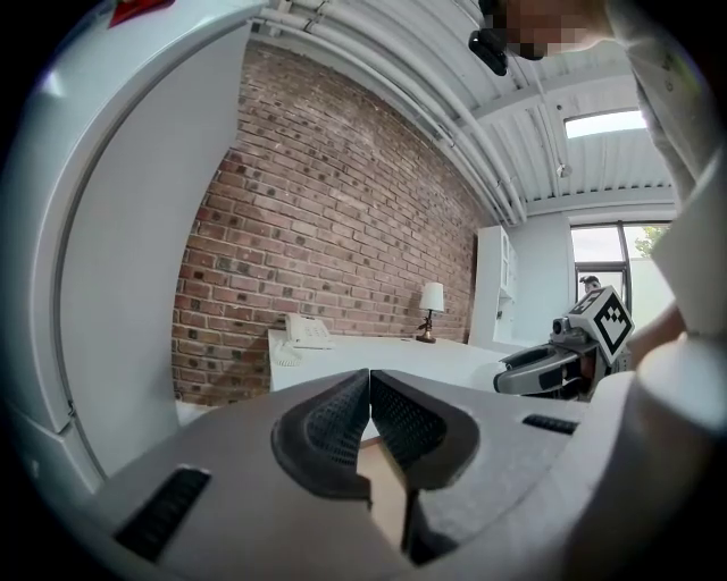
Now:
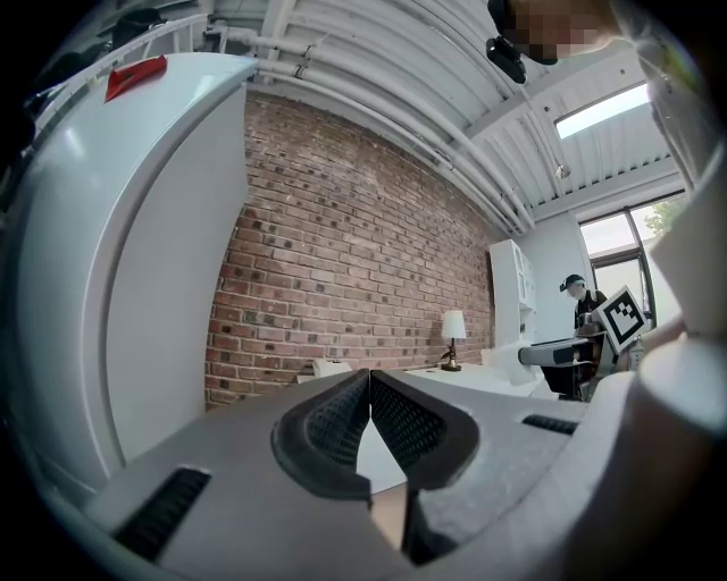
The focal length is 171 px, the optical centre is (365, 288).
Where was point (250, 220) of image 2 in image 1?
[234, 165]
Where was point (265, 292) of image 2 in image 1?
[242, 239]
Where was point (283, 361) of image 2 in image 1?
[255, 313]
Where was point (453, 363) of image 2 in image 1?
[428, 335]
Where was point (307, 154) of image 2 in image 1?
[303, 106]
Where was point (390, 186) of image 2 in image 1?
[386, 150]
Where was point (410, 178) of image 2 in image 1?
[408, 147]
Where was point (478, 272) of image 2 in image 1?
[464, 253]
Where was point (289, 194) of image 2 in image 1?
[278, 142]
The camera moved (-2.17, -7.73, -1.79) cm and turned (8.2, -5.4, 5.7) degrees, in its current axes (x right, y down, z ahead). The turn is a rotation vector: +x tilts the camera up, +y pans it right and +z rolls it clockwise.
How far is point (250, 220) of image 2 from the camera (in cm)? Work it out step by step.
In image 1: (234, 165)
Lens distortion: too large to triangulate
Depth: about 66.2 cm
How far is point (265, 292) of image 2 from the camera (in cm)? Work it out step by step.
In image 1: (242, 239)
Lens distortion: too large to triangulate
Depth: about 66.3 cm
